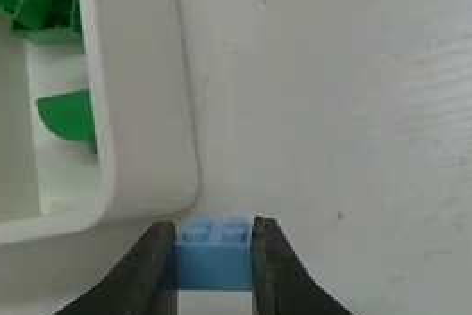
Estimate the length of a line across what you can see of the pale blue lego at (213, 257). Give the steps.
Real size: about 1.5 cm
Endpoints: (212, 221), (214, 291)
Size in pixels = sqrt((214 - 212)^2 + (291 - 221)^2) = 70 px
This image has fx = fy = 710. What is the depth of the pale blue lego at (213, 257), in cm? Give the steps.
Depth = focal length * real size / size in pixels = 710 * 1.5 / 70 = 15.2 cm
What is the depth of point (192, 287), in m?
0.144
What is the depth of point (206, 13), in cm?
30.0
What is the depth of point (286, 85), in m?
0.284
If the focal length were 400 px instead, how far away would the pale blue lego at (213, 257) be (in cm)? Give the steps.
Depth = focal length * real size / size in pixels = 400 * 1.5 / 70 = 8.6 cm
